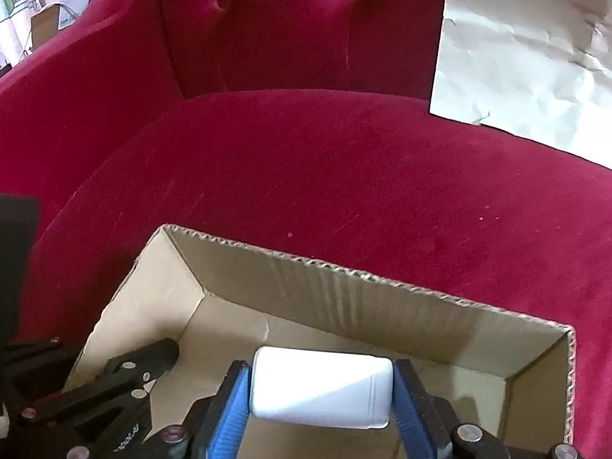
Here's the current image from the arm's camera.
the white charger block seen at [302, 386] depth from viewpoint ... 10.6 cm
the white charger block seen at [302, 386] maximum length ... 4.6 cm
